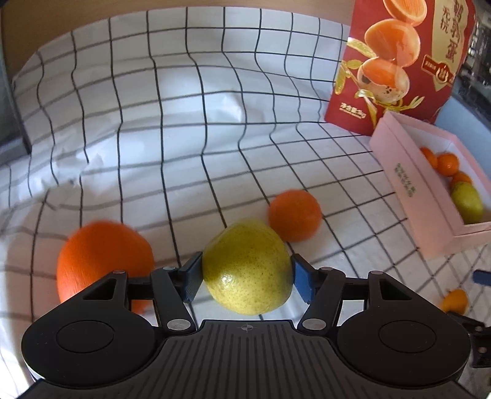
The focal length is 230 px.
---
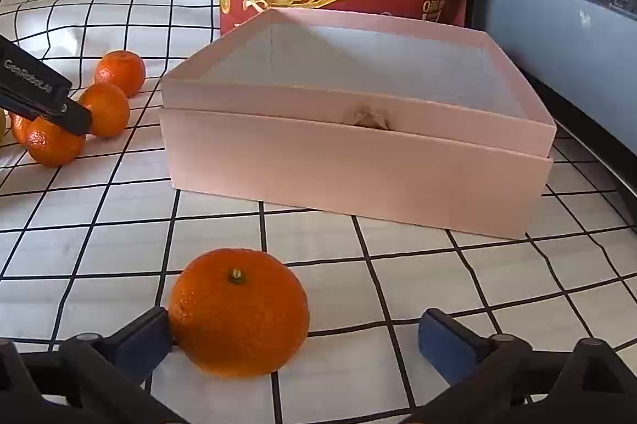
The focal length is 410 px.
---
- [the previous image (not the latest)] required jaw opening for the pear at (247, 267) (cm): 5.2
